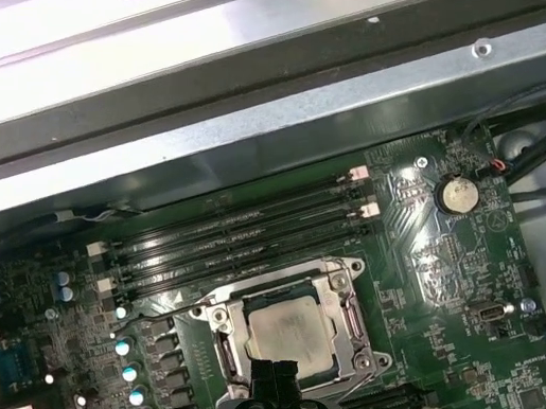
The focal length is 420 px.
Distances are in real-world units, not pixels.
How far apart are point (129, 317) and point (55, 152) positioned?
16.6cm

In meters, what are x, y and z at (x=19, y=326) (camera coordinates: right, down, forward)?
(-0.143, 0.069, 0.226)

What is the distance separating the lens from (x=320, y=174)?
241 mm

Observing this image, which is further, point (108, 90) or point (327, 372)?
point (327, 372)

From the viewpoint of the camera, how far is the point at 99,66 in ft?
0.877

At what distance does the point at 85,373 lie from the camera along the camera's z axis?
0.231 m

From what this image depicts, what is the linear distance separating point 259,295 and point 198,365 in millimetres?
53

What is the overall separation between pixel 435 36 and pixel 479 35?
0.033 ft

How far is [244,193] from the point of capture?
240mm

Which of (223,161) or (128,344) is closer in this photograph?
(223,161)

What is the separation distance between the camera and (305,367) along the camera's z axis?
22.8 cm

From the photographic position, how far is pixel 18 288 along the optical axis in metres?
0.233

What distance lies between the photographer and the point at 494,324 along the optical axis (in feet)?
0.778

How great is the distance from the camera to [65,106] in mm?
90

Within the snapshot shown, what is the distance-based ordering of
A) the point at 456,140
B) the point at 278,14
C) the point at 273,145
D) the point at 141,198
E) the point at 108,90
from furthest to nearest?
the point at 278,14, the point at 456,140, the point at 141,198, the point at 273,145, the point at 108,90

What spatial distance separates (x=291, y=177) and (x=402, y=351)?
0.383 ft

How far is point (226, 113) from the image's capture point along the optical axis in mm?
93

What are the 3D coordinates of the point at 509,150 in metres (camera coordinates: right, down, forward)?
(0.143, -0.032, 0.263)

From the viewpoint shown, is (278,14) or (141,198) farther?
(278,14)

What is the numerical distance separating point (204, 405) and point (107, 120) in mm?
194

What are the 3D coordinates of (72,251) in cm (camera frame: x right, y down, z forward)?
(-11.6, 2.7, 23.5)

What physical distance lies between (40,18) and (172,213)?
15.9 centimetres

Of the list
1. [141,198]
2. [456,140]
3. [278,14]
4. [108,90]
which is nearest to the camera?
[108,90]
